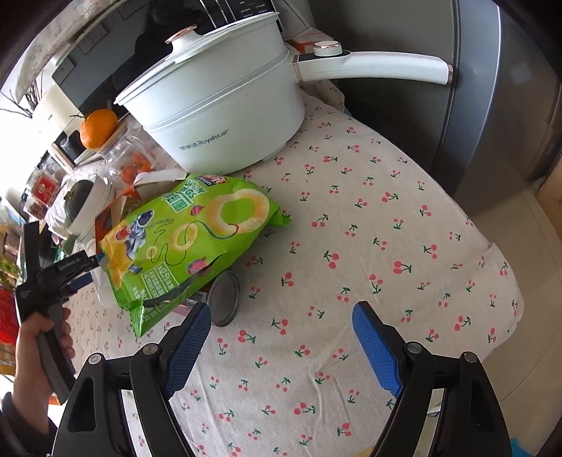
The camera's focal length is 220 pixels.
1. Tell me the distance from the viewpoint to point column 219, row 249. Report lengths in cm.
about 16.2 centimeters
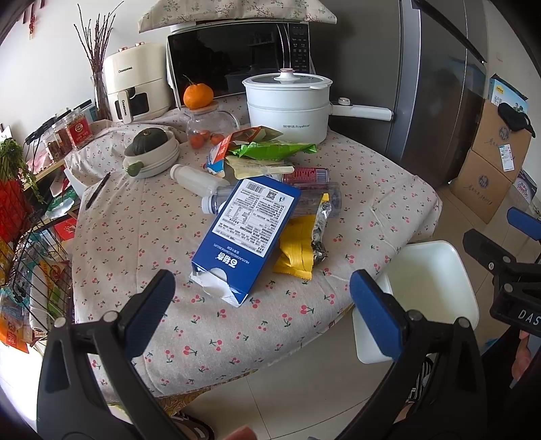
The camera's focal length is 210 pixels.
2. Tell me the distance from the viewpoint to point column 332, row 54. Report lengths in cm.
about 63.6 centimeters
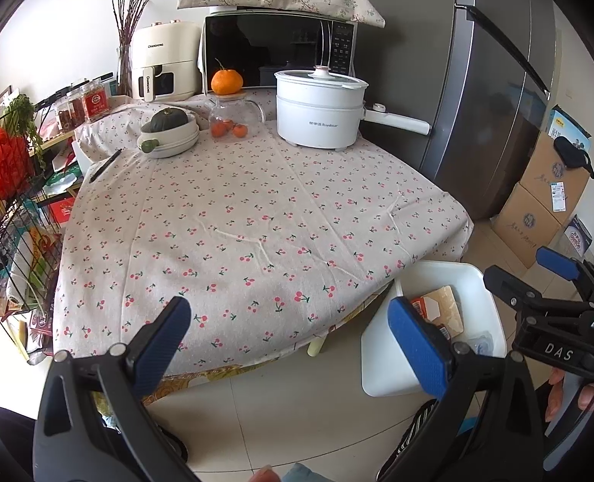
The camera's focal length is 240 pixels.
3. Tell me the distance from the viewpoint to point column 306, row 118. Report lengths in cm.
about 47.5 centimeters
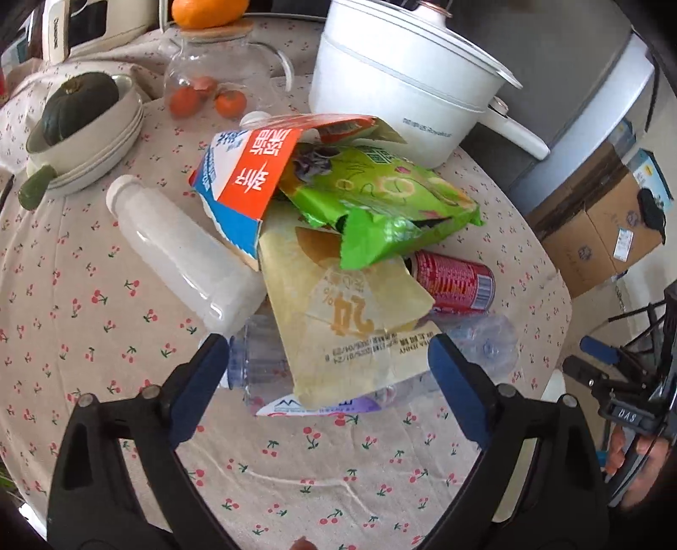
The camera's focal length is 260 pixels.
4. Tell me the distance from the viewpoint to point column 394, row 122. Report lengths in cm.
about 22.7 centimeters
